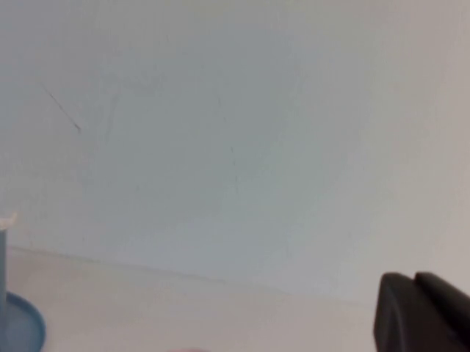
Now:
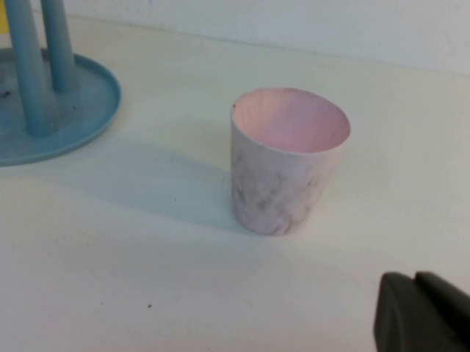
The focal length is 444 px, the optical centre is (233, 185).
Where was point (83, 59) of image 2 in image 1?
[14, 296]
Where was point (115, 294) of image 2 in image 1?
out of view
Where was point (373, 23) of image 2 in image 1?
[272, 263]
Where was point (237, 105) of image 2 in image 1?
out of view
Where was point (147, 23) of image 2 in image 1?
[79, 253]
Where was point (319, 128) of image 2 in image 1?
out of view
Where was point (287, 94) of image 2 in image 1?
out of view
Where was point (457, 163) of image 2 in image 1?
out of view
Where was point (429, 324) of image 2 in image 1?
on the gripper
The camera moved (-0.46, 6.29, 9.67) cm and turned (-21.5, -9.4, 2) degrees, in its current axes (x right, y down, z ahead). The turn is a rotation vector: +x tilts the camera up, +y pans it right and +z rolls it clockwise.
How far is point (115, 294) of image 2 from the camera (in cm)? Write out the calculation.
Same point in image 1: out of view, so can't triangulate
Depth ≈ 28.6 cm
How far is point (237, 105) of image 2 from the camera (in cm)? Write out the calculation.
Same point in image 1: out of view, so can't triangulate
Depth ≈ 30.9 cm
